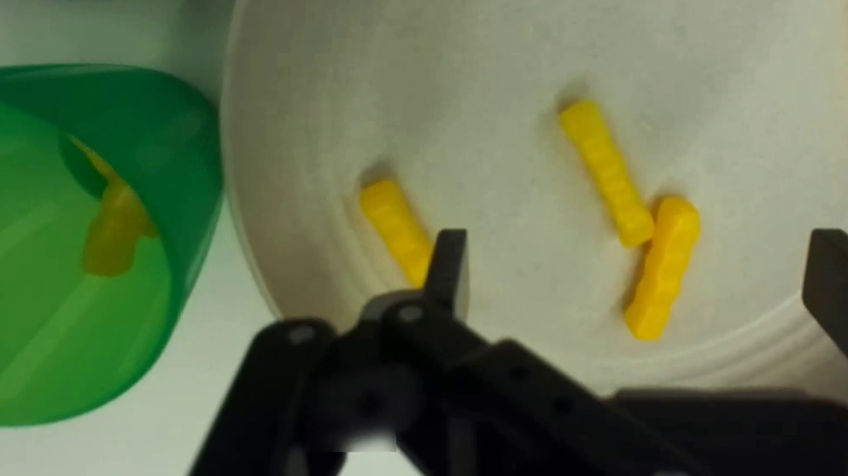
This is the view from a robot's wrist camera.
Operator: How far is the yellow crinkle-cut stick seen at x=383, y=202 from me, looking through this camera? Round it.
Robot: About 20 cm.
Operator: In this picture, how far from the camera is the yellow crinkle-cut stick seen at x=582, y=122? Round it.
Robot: About 19 cm.
